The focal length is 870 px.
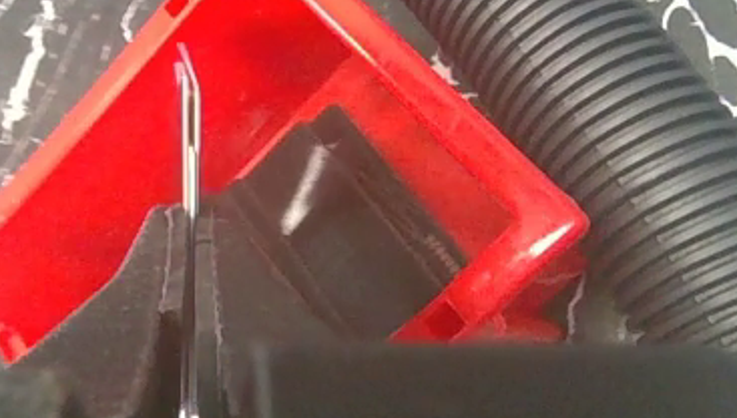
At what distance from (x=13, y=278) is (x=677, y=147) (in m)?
0.19

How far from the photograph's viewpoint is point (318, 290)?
0.919 ft

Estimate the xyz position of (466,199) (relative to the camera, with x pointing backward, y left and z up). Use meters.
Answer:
(-0.269, -0.028, 0.003)

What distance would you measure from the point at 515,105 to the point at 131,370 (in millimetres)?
169

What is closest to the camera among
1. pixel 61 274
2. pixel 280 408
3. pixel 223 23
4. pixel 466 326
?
pixel 280 408

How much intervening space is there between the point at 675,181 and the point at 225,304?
0.14m

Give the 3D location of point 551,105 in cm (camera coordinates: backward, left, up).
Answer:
(-22.2, -4.3, 2.6)

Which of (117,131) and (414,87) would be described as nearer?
(414,87)

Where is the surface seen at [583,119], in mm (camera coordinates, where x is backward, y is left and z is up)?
(-216, -49, 22)

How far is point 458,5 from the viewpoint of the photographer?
234mm

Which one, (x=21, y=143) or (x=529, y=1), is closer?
(x=529, y=1)

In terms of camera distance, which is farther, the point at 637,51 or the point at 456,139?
the point at 637,51

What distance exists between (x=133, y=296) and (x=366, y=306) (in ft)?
0.58

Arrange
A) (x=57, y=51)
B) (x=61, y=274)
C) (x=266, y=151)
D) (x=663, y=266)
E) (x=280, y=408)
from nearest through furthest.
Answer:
(x=280, y=408)
(x=663, y=266)
(x=61, y=274)
(x=266, y=151)
(x=57, y=51)

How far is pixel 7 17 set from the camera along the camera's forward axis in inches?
14.59

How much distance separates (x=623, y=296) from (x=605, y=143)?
3.5 centimetres

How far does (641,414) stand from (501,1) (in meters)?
0.20

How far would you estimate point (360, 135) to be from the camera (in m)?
0.29

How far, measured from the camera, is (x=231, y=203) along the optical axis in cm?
29.8

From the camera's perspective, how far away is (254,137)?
294 millimetres

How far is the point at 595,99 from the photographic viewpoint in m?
0.22

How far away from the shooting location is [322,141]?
0.953 ft

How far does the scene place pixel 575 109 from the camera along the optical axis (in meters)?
0.22
